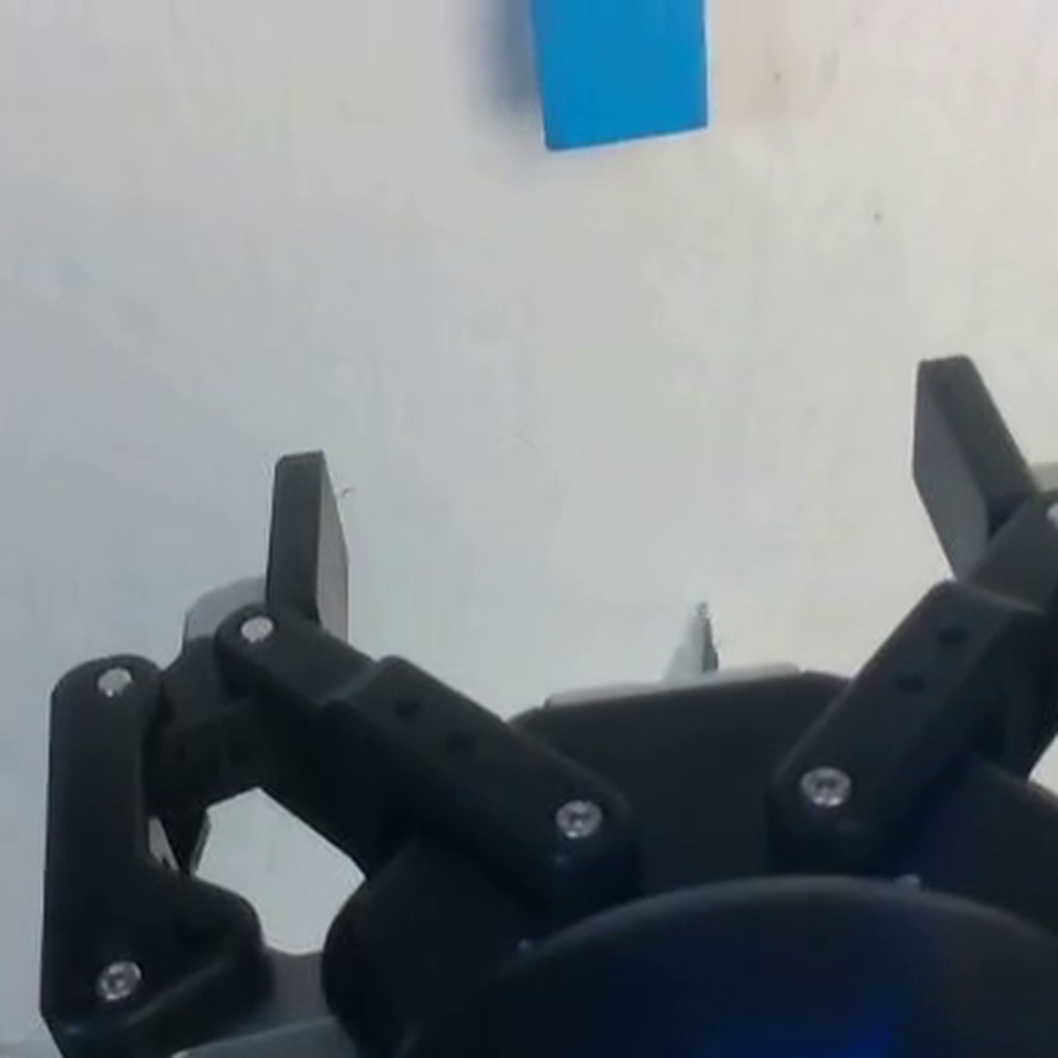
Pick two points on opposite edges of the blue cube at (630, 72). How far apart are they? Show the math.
True size ≈ 4.9 cm
Opposite edges: (537, 76), (705, 70)
Size in the image = √((705 − 537)² + (76 − 70)²) = 168 px
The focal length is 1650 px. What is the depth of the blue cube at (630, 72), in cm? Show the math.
Depth = focal length × true size ÷ size in the image = 1650 × 4.9 ÷ 168 = 48.1 cm
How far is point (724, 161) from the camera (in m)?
0.56
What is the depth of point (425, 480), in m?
0.64
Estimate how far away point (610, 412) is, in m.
0.62
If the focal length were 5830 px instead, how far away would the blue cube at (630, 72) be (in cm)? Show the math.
Depth = focal length × true size ÷ size in the image = 5830 × 4.9 ÷ 168 = 170.0 cm
